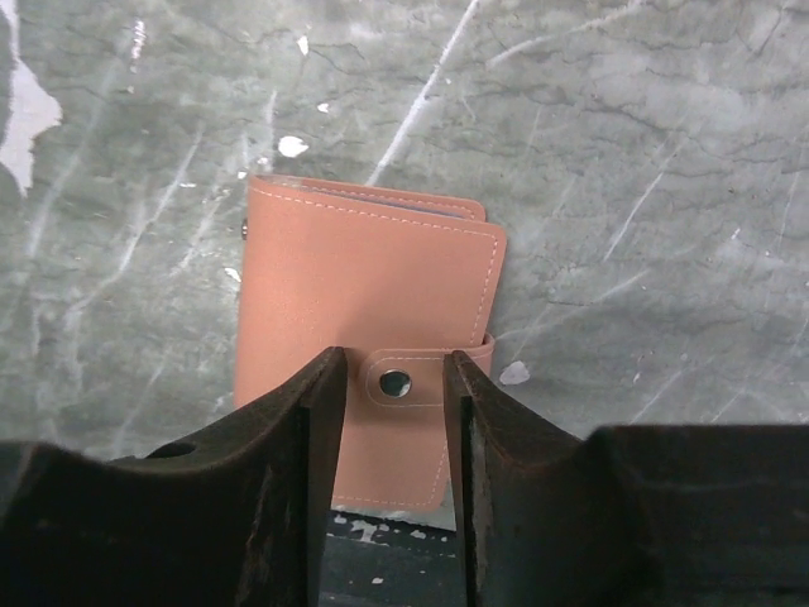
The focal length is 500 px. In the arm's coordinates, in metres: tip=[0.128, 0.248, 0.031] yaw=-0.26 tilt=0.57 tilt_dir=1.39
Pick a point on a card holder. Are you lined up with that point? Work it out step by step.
Card holder: at (386, 275)
Where the gripper would land: (403, 354)
Offset right in the picture ≈ -0.005 m
Offset up in the picture ≈ 0.024 m
Picture right, in the arm's axes = (cos(yaw), sin(yaw)) = (cos(-0.26), sin(-0.26)) = (0.966, -0.257)
Picture up, in the arm's axes = (-sin(yaw), cos(yaw)) = (0.257, 0.966)
Move = offset right × picture right + offset up × picture up = -0.005 × (0.966, -0.257) + 0.024 × (0.257, 0.966) = (0.001, 0.024) m
New position = tip + move = (0.128, 0.248) + (0.001, 0.024) = (0.129, 0.272) m
Length of the move = √(0.001² + 0.024²) = 0.024 m
Lined up (within 0.02 m)? 0.024 ≥ 0.02, so no
